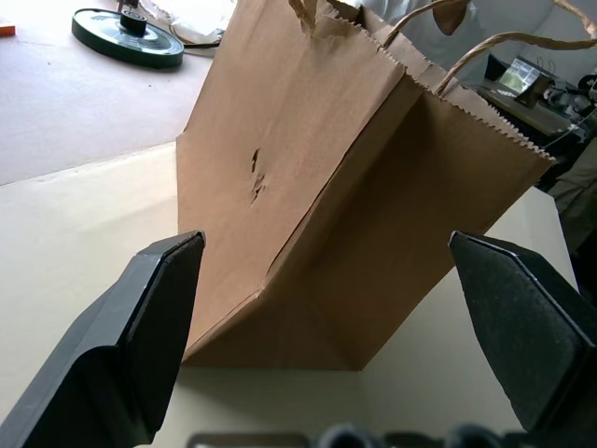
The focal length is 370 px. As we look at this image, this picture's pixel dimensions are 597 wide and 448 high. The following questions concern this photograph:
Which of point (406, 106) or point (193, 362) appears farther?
point (193, 362)

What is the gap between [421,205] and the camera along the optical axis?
0.125m

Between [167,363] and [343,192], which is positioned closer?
[167,363]

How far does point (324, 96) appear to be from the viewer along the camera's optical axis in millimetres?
127

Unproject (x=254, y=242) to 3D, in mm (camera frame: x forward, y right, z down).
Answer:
(144, -17, 6)

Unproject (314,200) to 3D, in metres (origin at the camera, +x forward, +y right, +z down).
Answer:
(0.115, 0.005, -0.008)

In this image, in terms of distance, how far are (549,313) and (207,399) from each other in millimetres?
132

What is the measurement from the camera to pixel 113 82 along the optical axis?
0.358m

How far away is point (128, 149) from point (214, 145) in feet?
0.327

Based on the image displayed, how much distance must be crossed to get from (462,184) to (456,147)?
13 mm

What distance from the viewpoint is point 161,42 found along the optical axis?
0.441 m

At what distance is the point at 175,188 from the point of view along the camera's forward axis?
27.0cm

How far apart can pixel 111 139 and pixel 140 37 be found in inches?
7.94

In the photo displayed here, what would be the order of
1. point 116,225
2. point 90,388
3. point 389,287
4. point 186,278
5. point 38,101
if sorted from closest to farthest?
point 90,388 → point 186,278 → point 389,287 → point 116,225 → point 38,101

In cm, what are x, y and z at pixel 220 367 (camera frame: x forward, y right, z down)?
(16.7, -3.5, 6.4)

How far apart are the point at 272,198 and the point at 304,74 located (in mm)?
52

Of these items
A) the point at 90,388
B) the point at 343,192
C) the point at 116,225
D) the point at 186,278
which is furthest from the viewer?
the point at 116,225

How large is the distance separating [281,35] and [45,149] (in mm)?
187

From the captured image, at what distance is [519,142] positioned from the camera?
112mm

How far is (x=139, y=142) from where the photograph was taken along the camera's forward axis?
298mm

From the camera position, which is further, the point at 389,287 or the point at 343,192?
the point at 389,287

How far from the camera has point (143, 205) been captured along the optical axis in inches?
9.59

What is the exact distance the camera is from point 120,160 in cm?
27.2
